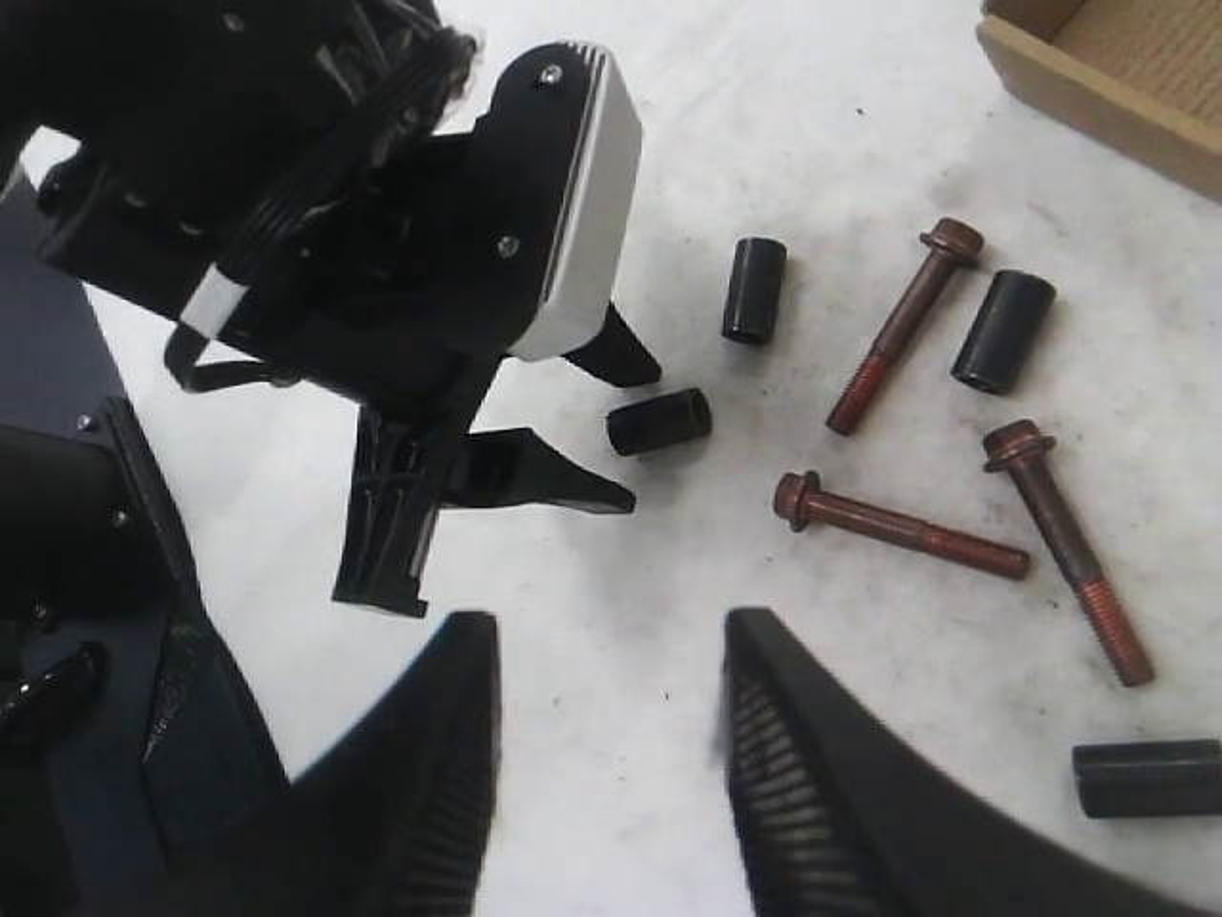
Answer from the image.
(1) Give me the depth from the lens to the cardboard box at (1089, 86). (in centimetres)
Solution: 25.0 centimetres
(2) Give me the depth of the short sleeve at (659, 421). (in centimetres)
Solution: 32.2 centimetres
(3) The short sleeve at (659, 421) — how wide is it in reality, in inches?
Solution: 0.7 inches
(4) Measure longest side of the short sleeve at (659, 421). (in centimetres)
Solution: 3.7 centimetres
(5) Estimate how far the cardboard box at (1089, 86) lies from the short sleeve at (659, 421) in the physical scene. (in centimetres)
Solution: 15.9 centimetres
